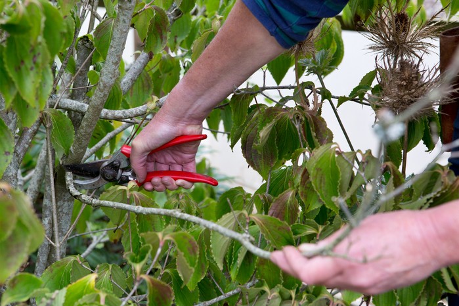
> Tell me how wide the pruning shears at <125, 170> is.
6 centimeters
> Give me the longest visible dimension of the pruning shears at <125, 170>.
22 centimeters
> camera to the tree branch at <170, 213> distance pls
93 centimeters
> Could you work out the distance between the pruning shears at <125, 170> and the tree branch at <170, 213>?
29 centimeters
